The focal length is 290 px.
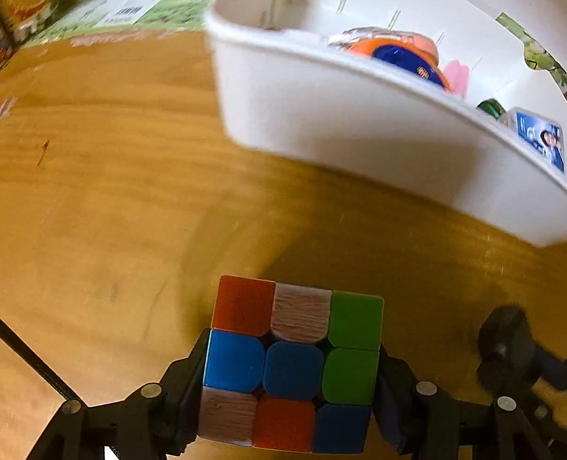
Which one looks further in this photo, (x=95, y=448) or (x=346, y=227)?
(x=346, y=227)

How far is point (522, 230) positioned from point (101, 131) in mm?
318

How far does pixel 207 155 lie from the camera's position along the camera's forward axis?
0.162 metres

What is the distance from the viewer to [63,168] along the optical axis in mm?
146

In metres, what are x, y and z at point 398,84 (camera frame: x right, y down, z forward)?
(0.043, -0.056, 0.092)

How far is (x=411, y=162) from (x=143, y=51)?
22.8 centimetres

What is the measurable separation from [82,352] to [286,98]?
0.160 m

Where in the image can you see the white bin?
[378,135]

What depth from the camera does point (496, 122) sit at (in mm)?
94

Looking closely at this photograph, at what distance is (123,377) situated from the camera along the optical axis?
113 millimetres

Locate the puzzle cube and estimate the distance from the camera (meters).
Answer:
(291, 366), 0.078 meters

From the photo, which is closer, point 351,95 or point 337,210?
point 351,95

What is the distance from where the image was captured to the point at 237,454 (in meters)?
0.109

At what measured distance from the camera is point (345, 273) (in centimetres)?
15.1

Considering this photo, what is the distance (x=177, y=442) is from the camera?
5.5cm

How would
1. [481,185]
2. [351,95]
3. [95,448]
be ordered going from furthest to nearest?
[481,185] > [351,95] > [95,448]

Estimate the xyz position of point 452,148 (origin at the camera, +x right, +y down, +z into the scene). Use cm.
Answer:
(8.1, -4.2, 11.8)

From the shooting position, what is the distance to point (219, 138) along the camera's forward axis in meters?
0.168

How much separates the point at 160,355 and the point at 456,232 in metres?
0.198
